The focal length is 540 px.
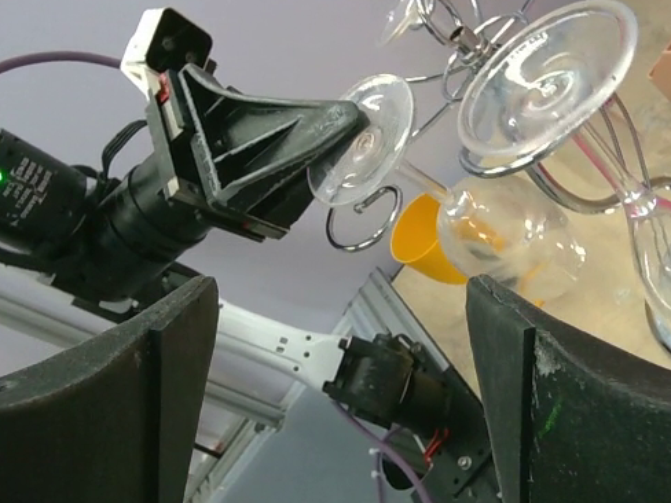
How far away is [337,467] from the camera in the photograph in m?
0.752

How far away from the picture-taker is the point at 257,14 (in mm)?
690

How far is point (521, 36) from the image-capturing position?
0.209 meters

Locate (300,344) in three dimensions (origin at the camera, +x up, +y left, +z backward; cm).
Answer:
(-9.8, 3.7, -57.8)

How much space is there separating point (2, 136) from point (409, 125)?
0.710ft

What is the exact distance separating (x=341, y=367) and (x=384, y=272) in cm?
33.7

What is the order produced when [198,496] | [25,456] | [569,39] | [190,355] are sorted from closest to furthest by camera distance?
1. [25,456]
2. [190,355]
3. [569,39]
4. [198,496]

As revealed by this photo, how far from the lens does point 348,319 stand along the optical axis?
35.32 inches

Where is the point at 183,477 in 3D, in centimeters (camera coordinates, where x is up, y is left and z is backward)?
(-5.0, 3.4, -12.2)

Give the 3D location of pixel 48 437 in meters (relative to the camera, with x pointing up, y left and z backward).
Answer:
(-0.023, 0.035, -0.066)

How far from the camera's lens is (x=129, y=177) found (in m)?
0.318

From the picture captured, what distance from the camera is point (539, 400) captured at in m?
0.094

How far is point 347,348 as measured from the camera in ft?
1.852

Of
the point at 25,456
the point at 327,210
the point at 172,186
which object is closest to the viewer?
the point at 25,456

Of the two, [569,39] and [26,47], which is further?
[26,47]

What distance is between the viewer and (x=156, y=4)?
2.186 feet

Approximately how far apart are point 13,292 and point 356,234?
0.507 metres

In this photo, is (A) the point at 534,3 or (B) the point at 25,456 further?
(A) the point at 534,3

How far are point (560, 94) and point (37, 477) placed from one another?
18.3 cm

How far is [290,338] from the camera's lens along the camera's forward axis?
584 mm

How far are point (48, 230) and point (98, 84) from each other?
464 millimetres

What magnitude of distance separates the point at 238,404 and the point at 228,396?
0.072 feet

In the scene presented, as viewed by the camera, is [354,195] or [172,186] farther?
[172,186]
